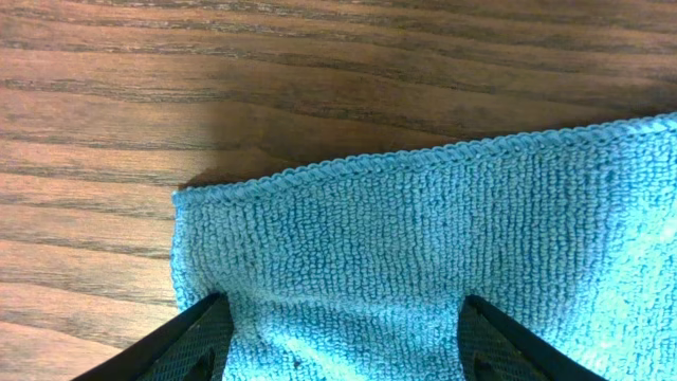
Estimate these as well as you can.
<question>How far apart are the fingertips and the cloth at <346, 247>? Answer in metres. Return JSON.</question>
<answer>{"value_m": 0.021}</answer>
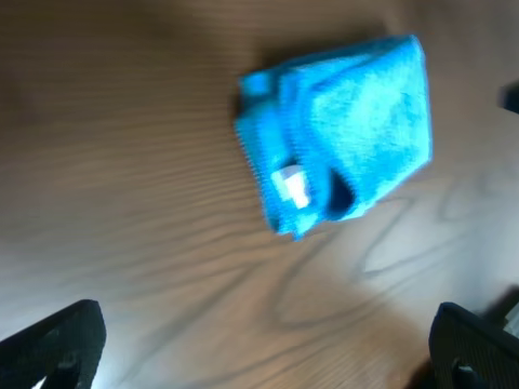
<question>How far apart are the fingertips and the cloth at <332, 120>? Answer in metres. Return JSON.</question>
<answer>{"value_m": 0.141}</answer>
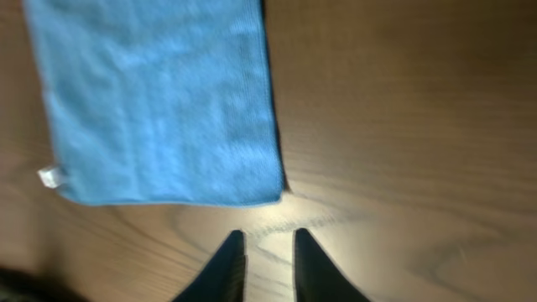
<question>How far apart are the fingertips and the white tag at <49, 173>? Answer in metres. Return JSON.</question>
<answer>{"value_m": 0.383}</answer>
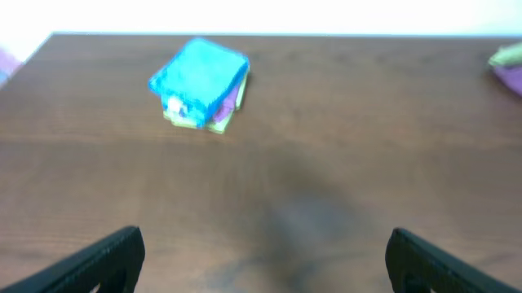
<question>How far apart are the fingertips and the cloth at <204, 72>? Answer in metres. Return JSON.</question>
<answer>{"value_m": 0.434}</answer>
